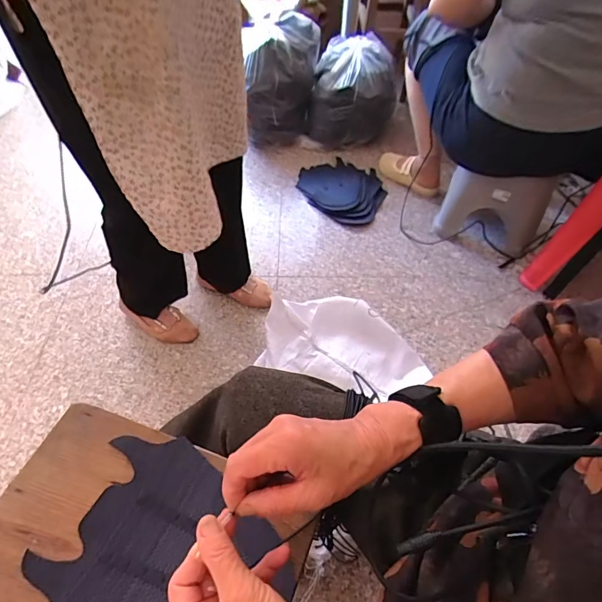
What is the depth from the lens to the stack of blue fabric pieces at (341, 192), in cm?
136.2
